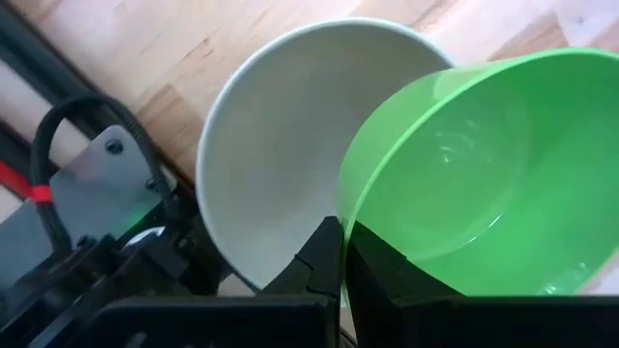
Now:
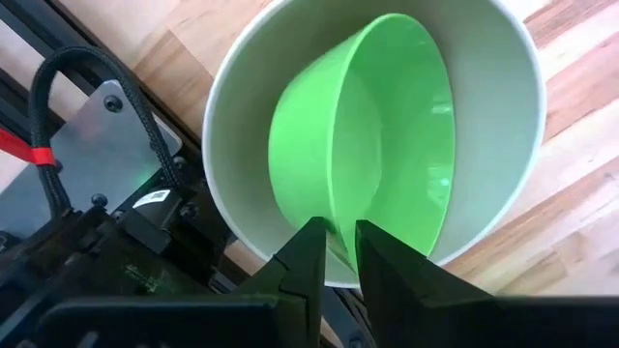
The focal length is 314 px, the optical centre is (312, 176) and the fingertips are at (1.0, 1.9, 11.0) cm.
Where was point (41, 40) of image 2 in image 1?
[50, 90]
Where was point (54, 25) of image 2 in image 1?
[64, 78]
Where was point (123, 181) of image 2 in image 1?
[114, 222]
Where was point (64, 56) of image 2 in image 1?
[73, 103]
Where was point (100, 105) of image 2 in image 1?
[101, 149]
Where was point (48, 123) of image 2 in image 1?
[50, 165]
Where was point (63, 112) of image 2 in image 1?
[59, 159]
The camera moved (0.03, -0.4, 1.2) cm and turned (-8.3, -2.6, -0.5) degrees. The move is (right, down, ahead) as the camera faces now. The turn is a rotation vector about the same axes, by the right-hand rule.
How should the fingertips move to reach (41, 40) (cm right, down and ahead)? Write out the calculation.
Same point in image 1: (50, 90)
Lens distortion: small
Without the rotation = (50, 90) rotated by (8.3, 2.6, 0.5) degrees = (62, 41)
Parallax in x = 62 − 41 = 21 px
Pixels from centre = 62 − 312 = -250 px
Depth = (focal length × move right − pixels from centre × move ahead) / parallax = (314 × 0.03 − (-250) × 1.2) / 21 = (9.42 − (-300)) / 21 = 309.42 / 21 = 14.7 cm
Right of the camera ≈ -12.9 cm
Down from the camera ≈ -6.5 cm
Offset = (right, down, depth) − fingertips = (-12.9, -6.5, 14.7) − (1.0, 1.9, 11.0) = (-13.9, -8.4, 3.7) cm
If I closed now, would that point be between the fingertips? no
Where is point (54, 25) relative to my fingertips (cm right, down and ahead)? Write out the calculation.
Same point in image 1: (64, 78)
Lens distortion: small
Without the rotation = (64, 78) rotated by (8.3, 2.6, 0.5) degrees = (74, 28)
Parallax in x = 74 − 54 = 20 px
Pixels from centre = 74 − 312 = -238 px
Depth = (focal length × move right − pixels from centre × move ahead) / parallax = (314 × 0.03 − (-238) × 1.2) / 20 = (9.42 − (-285.6)) / 20 = 295.02 / 20 = 14.8 cm
Right of the camera ≈ -12.3 cm
Down from the camera ≈ -7.2 cm
Offset = (right, down, depth) − fingertips = (-12.3, -7.2, 14.8) − (1.0, 1.9, 11.0) = (-13.3, -9.1, 3.8) cm
If I closed now, would that point be between the fingertips? no
